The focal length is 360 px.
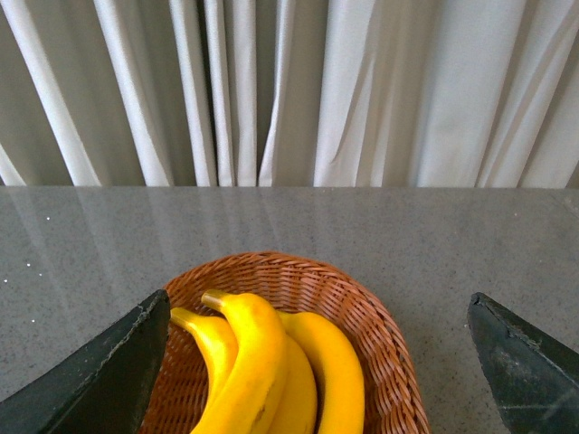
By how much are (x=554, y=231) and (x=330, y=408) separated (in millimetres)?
470

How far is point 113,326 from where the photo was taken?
8.0cm

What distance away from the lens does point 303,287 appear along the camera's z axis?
1.243 ft

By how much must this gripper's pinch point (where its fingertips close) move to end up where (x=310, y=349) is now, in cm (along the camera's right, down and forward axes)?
(1.0, 8.9, 21.1)

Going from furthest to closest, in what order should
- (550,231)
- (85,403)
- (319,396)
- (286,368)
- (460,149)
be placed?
(460,149) → (550,231) → (319,396) → (286,368) → (85,403)

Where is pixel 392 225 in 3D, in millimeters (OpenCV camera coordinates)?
(156, 7, 548)

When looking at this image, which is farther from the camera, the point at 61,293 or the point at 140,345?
the point at 61,293

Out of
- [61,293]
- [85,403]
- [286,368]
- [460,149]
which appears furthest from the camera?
[460,149]

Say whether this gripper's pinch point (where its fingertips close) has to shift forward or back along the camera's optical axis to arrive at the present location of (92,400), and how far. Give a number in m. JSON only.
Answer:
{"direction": "back", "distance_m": 0.035}

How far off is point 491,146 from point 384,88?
212 millimetres

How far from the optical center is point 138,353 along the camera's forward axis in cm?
8.0

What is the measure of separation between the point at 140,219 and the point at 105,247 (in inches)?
3.05

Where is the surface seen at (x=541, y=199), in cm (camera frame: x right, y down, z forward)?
(43.3, -3.8, 61.4)

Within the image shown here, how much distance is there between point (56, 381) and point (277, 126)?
54.8 cm

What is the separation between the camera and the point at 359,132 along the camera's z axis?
0.57m

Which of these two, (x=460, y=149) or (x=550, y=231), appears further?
(x=460, y=149)

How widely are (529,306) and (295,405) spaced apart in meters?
0.31

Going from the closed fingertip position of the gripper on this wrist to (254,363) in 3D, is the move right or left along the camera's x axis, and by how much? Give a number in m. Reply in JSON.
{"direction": "left", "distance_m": 0.032}

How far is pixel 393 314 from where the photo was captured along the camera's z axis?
40.3 centimetres

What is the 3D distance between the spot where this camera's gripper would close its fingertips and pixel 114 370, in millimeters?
52

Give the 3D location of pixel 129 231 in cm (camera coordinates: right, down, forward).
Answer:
(-24.3, 1.6, 54.7)

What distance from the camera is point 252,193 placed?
2.110ft

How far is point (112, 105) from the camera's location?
2.043 feet

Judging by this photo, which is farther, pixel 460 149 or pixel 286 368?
pixel 460 149

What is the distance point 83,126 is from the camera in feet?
2.02

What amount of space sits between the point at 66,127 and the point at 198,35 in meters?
0.28

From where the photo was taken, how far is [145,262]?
486 millimetres
